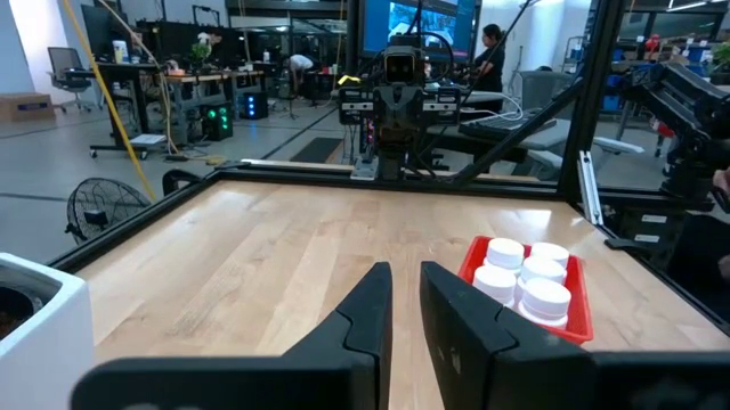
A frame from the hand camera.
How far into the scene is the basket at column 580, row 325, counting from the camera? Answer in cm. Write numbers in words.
Twenty-eight centimetres.
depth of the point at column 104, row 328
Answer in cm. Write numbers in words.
Thirty-three centimetres.
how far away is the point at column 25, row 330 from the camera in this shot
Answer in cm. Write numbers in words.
Fourteen centimetres.
